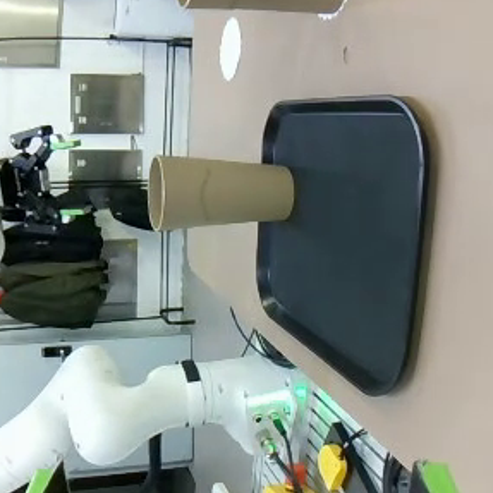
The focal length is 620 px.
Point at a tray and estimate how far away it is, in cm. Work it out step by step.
Position in the image: (337, 265)
Edges: (334, 368), (349, 98)
Size in the image = sqrt((349 - 334)**2 + (368 - 98)**2) = 270 px
Physical size ~ 26.5 cm
Distance = focal length * physical size / size in the image = 620 * 26.5 / 270 = 60.9 cm
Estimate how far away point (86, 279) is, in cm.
408.9
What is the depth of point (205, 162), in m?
0.68
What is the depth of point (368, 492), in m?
0.85
